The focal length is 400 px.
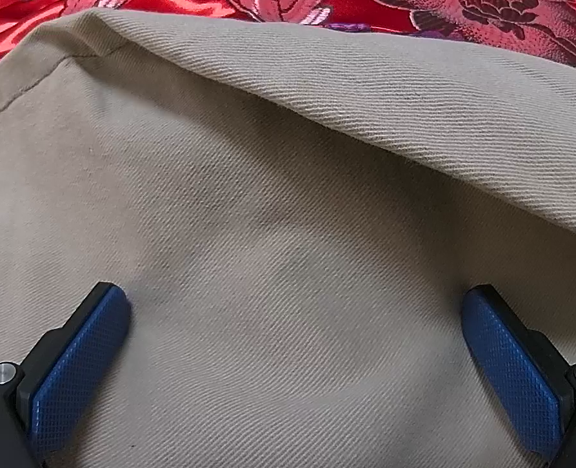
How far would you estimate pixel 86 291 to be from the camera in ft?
0.34

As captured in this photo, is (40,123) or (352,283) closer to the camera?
(352,283)

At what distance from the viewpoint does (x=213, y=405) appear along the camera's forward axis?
0.08 m

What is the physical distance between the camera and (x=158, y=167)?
11.0cm

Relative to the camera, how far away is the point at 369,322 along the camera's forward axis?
0.09m

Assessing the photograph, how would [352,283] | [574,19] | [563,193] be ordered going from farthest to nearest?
[574,19]
[352,283]
[563,193]

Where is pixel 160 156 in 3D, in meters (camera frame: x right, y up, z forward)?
(-0.038, 0.022, 0.112)

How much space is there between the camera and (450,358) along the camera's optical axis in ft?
0.29

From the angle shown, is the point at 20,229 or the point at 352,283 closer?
the point at 352,283

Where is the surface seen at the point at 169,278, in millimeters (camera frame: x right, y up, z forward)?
(-31, -12, 101)

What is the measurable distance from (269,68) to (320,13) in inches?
2.57

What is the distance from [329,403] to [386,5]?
0.15m

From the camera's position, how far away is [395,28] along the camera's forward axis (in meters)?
0.14

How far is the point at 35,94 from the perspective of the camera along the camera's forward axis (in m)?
0.14

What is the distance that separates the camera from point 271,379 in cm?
8.6

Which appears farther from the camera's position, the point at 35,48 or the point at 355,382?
the point at 35,48

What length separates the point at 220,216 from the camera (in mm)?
103

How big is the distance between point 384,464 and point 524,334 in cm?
4.1

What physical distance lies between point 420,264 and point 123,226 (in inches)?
3.23

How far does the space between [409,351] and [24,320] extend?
0.356 ft

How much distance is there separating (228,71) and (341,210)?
48 mm

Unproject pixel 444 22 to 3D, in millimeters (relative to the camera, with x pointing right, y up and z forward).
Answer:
(65, 85, 137)

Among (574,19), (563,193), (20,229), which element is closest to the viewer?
(563,193)
